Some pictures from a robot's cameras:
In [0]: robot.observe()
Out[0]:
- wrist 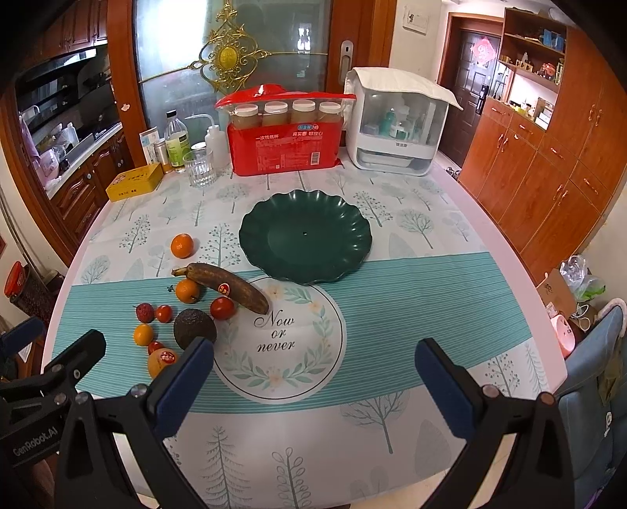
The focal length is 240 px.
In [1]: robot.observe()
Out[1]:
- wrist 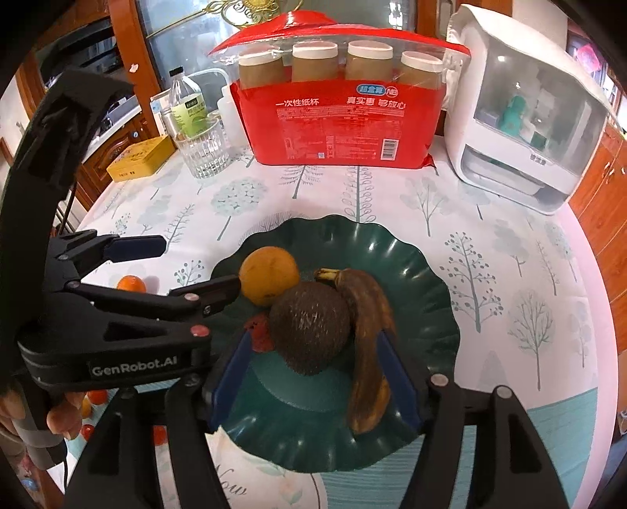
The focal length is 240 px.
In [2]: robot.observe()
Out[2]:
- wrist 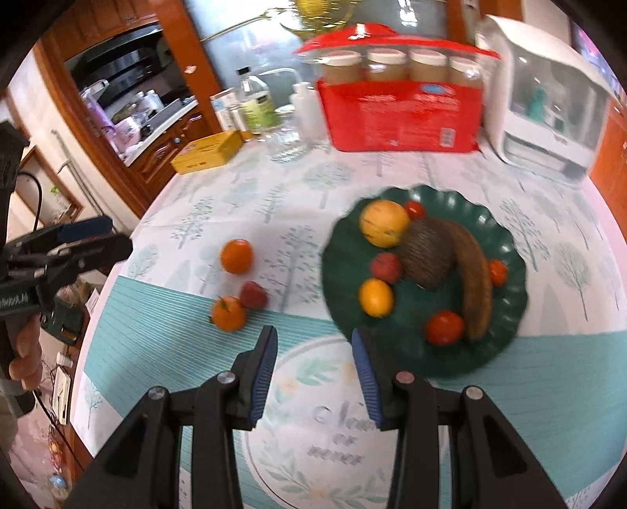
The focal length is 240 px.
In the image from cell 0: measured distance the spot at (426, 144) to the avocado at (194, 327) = 68 centimeters
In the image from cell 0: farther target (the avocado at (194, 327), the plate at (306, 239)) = The plate
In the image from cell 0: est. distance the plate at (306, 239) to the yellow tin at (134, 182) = 54 centimeters
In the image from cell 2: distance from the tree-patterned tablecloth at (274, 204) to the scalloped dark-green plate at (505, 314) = 35 centimeters
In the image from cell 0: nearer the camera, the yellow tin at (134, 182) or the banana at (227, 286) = The banana
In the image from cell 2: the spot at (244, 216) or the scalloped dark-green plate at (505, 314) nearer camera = The scalloped dark-green plate at (505, 314)
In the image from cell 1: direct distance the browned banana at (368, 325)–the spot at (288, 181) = 24 centimeters
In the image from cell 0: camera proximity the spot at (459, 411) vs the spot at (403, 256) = The spot at (459, 411)
